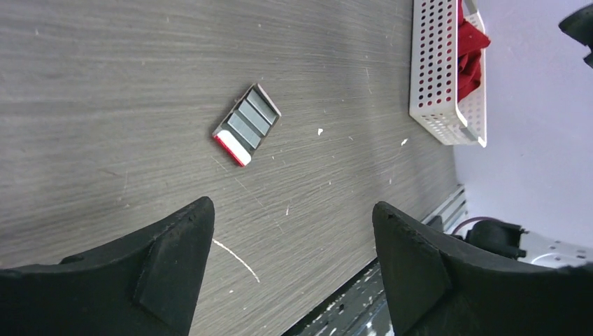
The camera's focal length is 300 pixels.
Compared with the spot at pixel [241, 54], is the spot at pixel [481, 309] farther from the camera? No
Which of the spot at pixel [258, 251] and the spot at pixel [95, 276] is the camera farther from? The spot at pixel [258, 251]
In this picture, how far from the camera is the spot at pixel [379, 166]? 458 millimetres
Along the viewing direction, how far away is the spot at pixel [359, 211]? 411 millimetres
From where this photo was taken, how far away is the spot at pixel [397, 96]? 520 millimetres
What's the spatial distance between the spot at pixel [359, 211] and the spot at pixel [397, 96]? 230 millimetres
